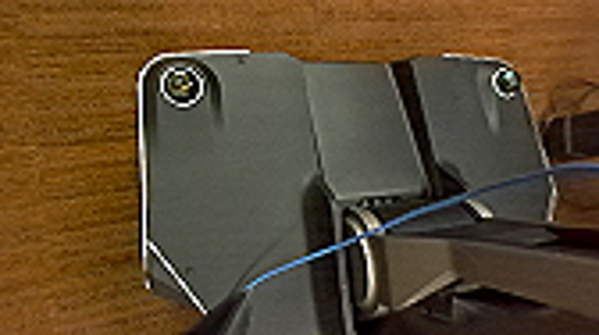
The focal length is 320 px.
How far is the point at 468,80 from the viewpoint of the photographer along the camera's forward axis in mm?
554

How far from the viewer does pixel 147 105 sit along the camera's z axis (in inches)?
15.85

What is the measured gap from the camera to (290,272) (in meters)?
0.392

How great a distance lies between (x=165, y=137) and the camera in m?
0.403

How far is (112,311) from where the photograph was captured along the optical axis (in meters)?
0.604

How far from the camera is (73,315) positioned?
1.943 feet

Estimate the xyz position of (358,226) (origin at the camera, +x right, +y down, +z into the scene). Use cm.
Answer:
(6.5, 6.5, 35.7)

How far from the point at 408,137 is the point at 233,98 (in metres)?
0.286

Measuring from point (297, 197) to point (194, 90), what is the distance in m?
0.192

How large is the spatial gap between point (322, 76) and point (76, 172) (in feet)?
1.573

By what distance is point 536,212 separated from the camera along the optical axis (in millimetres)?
540

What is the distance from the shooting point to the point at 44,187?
1.810 ft

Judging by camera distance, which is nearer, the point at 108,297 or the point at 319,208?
the point at 319,208

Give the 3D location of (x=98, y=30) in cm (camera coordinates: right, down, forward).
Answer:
(-39.7, -27.2, 63.9)

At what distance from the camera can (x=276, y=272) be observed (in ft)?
1.267

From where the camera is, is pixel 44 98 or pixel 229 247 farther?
pixel 44 98

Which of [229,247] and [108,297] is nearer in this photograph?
[229,247]

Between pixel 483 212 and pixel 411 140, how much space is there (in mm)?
175

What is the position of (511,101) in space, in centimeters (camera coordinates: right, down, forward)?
(37.3, -11.7, 56.8)

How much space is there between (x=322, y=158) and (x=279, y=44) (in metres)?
0.204

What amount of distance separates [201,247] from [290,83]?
0.824 ft
